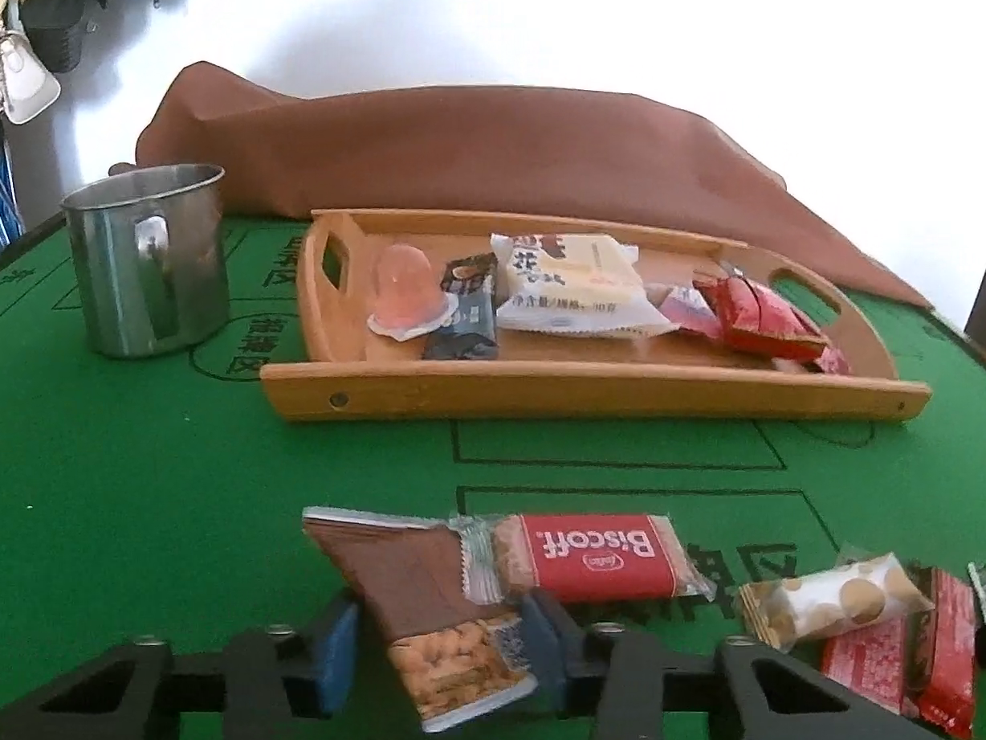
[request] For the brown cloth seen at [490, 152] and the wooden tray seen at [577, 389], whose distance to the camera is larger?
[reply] brown cloth
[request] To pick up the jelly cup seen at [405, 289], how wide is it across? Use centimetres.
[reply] 3
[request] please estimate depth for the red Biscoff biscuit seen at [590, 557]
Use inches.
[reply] 7
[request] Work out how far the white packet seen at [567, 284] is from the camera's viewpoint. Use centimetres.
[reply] 30
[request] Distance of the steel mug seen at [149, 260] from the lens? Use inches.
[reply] 10
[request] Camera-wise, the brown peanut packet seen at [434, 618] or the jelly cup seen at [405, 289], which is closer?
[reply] brown peanut packet
